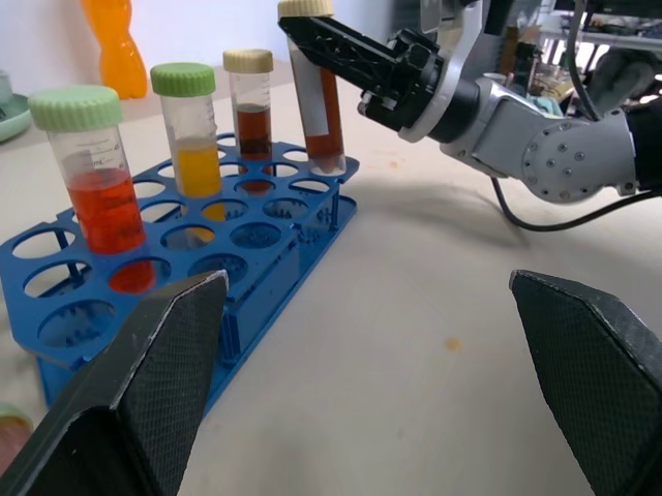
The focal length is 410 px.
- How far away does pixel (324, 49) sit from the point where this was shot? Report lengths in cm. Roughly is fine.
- That's 25 cm.
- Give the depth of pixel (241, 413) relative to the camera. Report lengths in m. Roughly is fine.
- It's roughly 0.18 m from the lens.
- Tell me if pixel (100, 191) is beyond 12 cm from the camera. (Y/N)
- Y
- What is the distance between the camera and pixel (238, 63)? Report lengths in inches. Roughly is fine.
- I'd estimate 11 in.
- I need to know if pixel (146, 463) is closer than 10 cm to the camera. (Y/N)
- Y
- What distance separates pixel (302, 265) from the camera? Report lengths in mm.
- Its depth is about 266 mm.
